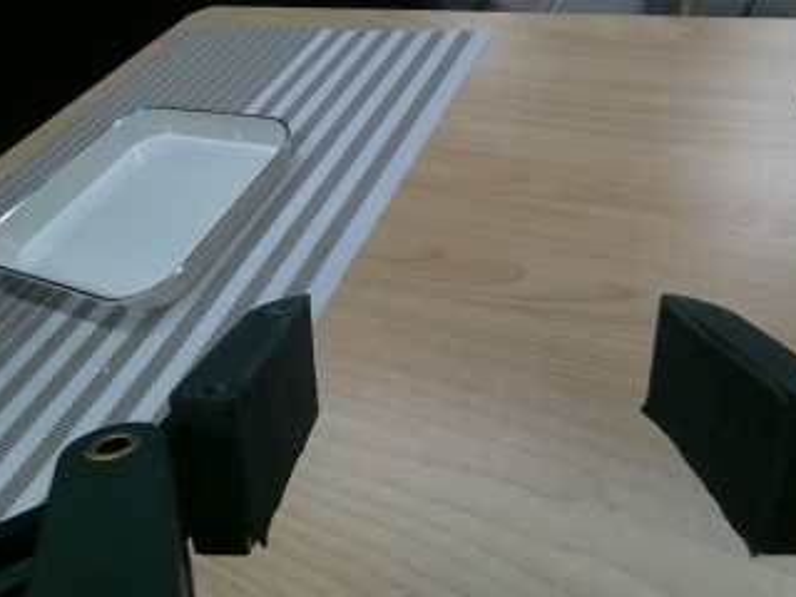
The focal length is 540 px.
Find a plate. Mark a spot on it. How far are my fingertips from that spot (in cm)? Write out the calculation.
Where the fingertips would meet: pixel (482, 329), depth: about 11.2 cm
Plate: pixel (115, 232), depth: about 32.2 cm
Forward = object depth - fingertip depth = 32.2 - 11.2 = 21.0 cm
Right of the fingertips: about -20.2 cm
Down from the fingertips: about -4.6 cm
Total distance = sqrt(forward^2 + right^2 + down^2) = sqrt(21.0^2 + (-20.2)^2 + (-4.6)^2) = 29.5 cm
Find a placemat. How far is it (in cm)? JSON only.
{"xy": [43, 366], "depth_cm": 26.4}
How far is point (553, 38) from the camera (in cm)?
37.7
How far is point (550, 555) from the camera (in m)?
0.17
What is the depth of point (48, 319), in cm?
28.5
